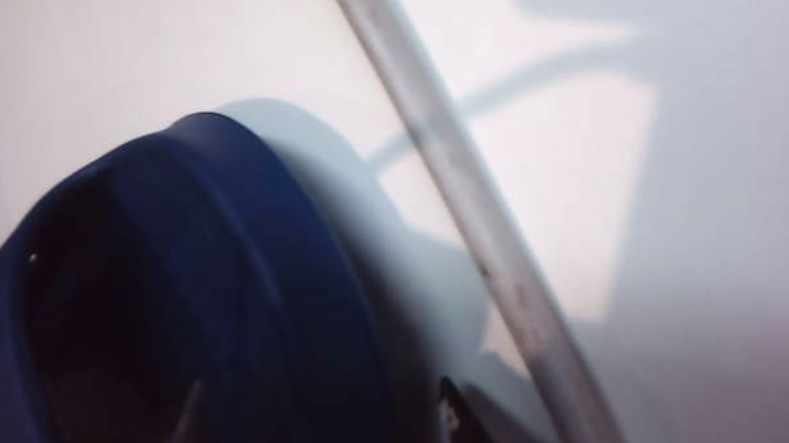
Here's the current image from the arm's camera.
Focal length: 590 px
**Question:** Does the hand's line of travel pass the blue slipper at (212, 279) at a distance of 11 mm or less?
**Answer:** No.

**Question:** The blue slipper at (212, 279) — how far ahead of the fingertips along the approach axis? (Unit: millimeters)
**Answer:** About 29 mm.

